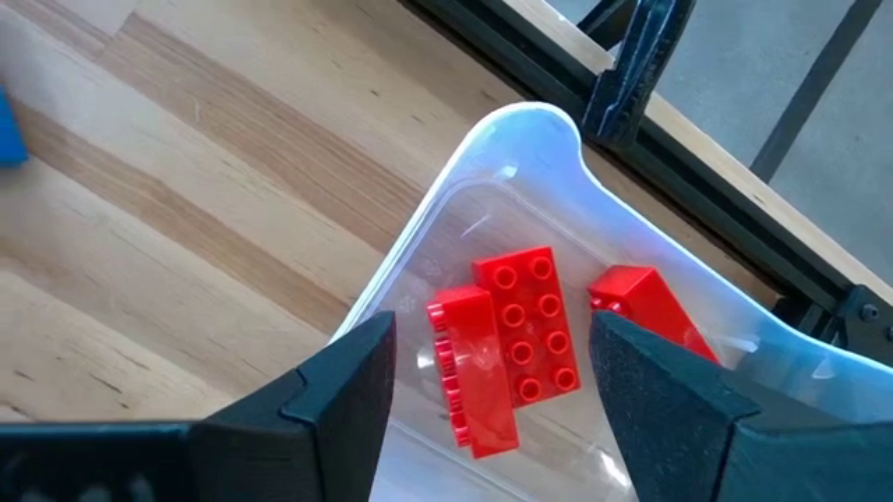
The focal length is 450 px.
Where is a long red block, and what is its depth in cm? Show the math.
Pixel: (519, 274)
Edges: (510, 255), (546, 398)
Apparent span = √((546 - 510)² + (398 - 255)²) = 147 px
Real span ≈ 6.2 cm
Distance = focal length × real span / apparent span = 450 × 6.2 / 147 = 19.0 cm
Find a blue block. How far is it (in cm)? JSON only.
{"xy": [14, 154], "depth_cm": 17.0}
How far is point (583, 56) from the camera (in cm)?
21.2
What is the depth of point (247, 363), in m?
0.196
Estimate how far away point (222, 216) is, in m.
0.193
